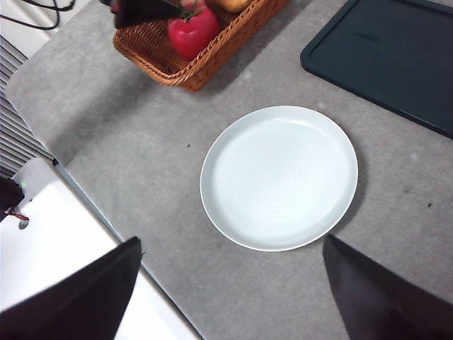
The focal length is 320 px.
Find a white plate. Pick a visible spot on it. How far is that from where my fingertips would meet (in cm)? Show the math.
Where the fingertips would meet: at (234, 245), depth: about 12.3 cm
White plate: at (278, 177), depth: about 38.4 cm
Forward = object depth - fingertip depth = 38.4 - 12.3 = 26.1 cm
Right of the fingertips: about 5.5 cm
Down from the fingertips: about -2.0 cm
Straight-line distance = sqrt(forward^2 + right^2 + down^2) = sqrt(26.1^2 + 5.5^2 + (-2.0)^2) = 26.7 cm
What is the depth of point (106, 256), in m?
0.10
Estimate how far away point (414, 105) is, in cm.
36.5
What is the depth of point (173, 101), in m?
0.50
